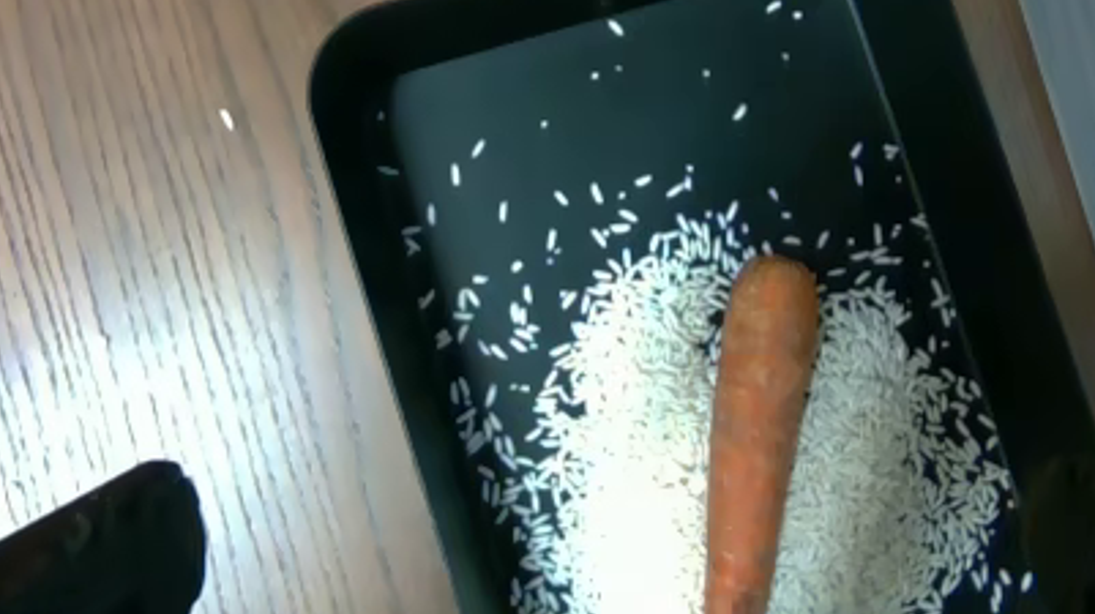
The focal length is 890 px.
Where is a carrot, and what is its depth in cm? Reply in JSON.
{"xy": [774, 304], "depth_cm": 25.9}
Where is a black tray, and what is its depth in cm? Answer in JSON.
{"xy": [487, 55], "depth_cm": 28.1}
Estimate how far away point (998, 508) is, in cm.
29.0
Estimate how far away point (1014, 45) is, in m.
0.308
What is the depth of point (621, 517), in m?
0.272
